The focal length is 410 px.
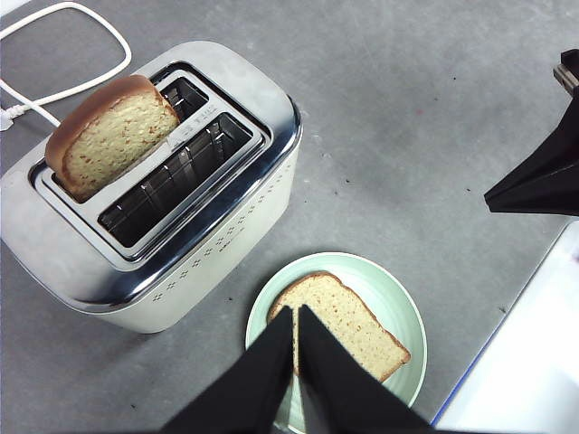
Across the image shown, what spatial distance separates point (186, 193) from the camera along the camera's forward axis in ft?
1.36

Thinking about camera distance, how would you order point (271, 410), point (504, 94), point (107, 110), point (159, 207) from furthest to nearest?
point (504, 94) > point (159, 207) > point (107, 110) > point (271, 410)

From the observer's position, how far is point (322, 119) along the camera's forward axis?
58.9cm

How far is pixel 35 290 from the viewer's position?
469 mm

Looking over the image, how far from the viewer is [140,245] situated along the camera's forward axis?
31.2 centimetres

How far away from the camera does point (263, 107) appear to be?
365 millimetres

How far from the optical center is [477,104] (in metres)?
0.63

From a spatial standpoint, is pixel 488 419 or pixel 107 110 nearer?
pixel 107 110

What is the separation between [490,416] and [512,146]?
1.215 ft

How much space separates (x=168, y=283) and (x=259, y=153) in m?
0.13

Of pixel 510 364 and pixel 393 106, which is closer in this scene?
pixel 510 364

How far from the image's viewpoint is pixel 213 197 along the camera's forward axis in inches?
13.07

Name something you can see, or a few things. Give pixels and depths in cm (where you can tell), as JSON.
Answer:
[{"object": "plate", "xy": [398, 289], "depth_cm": 45.9}, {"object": "toaster", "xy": [226, 235], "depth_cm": 36.3}, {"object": "white cable", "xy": [92, 83]}]

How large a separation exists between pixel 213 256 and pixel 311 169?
230mm

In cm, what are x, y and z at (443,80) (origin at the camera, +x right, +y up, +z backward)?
(22.7, 21.1, -63.6)

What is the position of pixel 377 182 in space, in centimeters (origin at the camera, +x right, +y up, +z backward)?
(11.1, 4.8, -56.1)

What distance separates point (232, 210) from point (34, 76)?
0.43m

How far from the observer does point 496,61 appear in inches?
26.00
